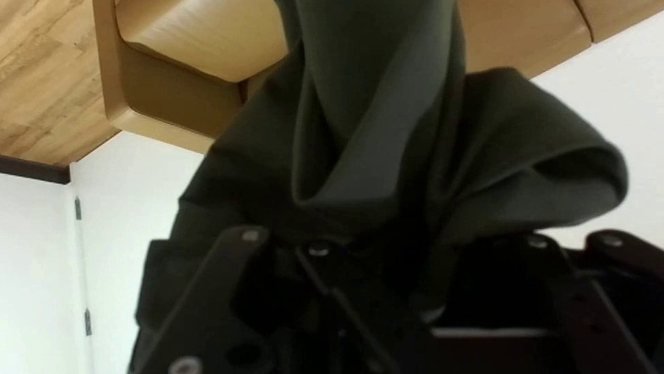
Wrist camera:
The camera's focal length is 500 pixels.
**Estimate the distance between the camera and the spot at 645,116.**
Looks like 1.43 meters.

**Does the spot at 209,269 or the spot at 70,205 sit farther from the camera?**
The spot at 70,205 is the farther one.

**What's the camera-distance offset of the spot at 129,64 beyond the spot at 245,133?**
My estimate is 1.36 meters.

